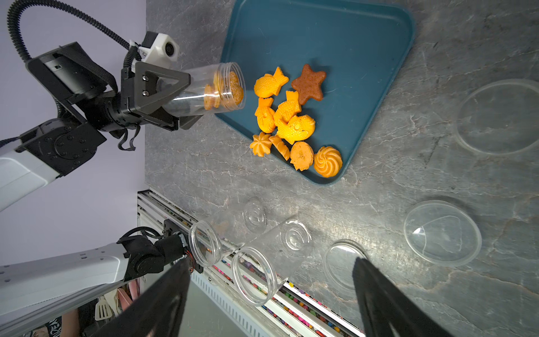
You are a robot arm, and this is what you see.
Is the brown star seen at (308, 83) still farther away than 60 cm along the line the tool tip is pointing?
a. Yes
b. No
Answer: b. No
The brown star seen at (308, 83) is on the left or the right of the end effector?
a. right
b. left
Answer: a. right
